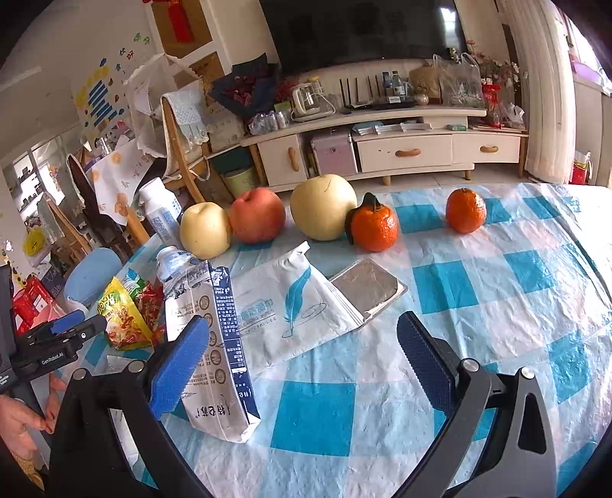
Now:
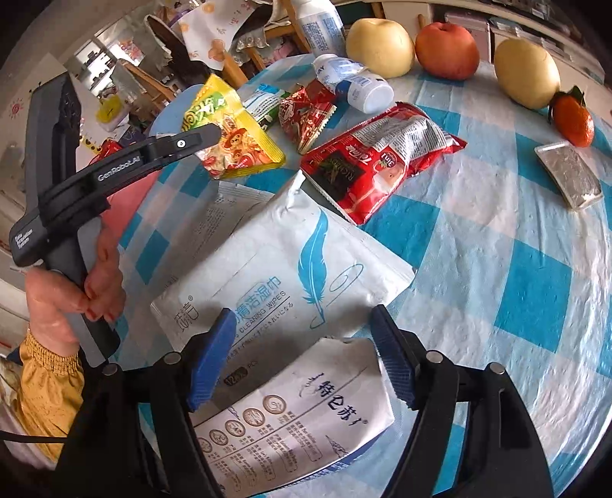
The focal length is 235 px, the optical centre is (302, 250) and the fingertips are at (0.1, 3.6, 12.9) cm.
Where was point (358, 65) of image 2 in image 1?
[185, 255]
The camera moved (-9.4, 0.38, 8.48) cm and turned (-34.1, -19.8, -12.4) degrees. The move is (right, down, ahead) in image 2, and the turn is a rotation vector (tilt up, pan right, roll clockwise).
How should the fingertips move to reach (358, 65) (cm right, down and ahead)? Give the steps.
Same point in image 1: (185, 255)
Lens distortion: too large to triangulate
Depth by eye ~ 18.1 cm
Right of the camera ~ 5.7 cm
Down from the camera ~ -19.0 cm
Offset = (right, down, depth) - fingertips = (5.7, -19.0, 18.1) - (0.1, 3.6, 12.9) = (5.6, -22.6, 5.2) cm
Between the fingers? no
